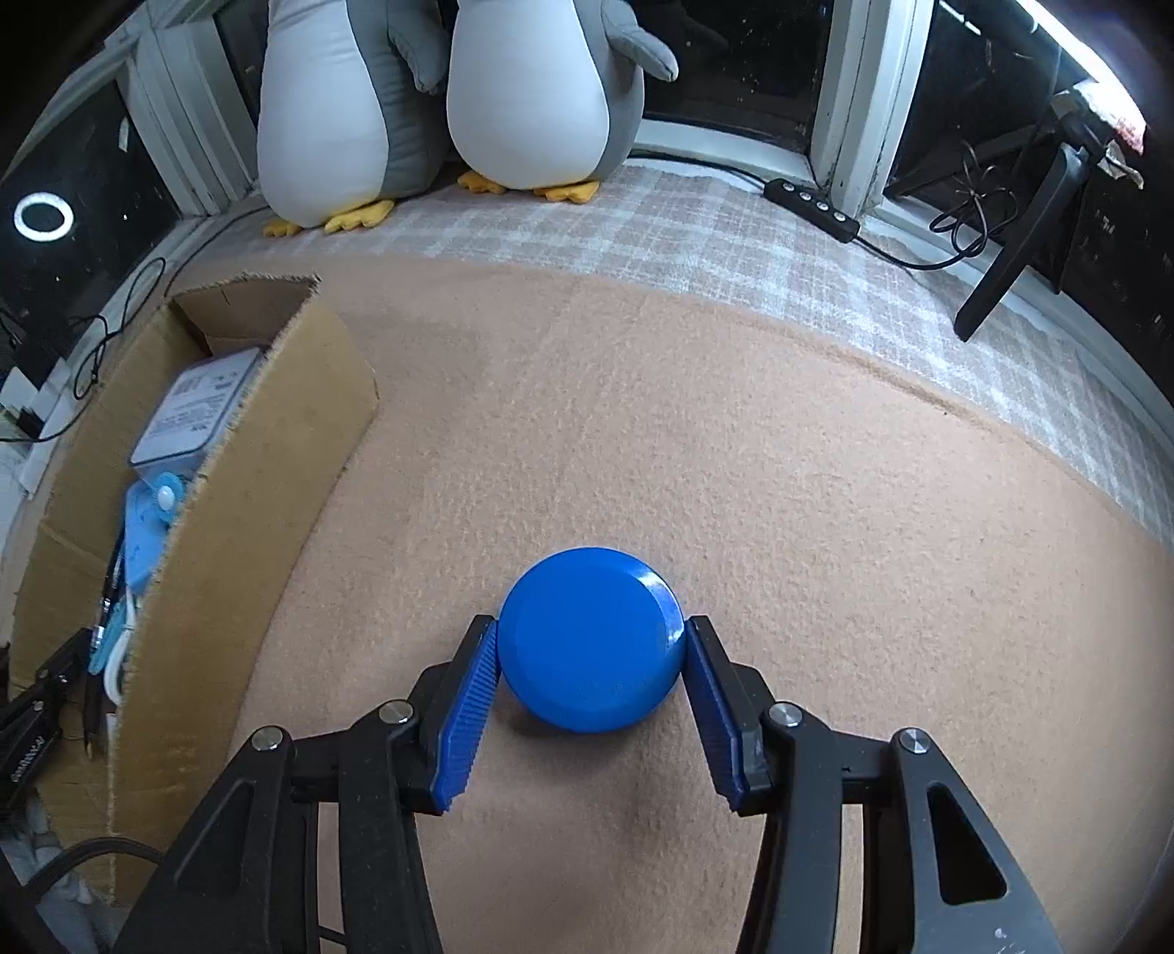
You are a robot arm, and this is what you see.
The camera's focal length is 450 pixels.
Input: I'm about to grab the round blue disc. How wide is it?
Output: Roughly 4.7 centimeters.
Input: How far does the camera sit from the round blue disc?
Output: Roughly 11.1 centimeters.
Input: Along the viewing direction, how far away is the cardboard box?
Output: Roughly 11.3 centimeters.
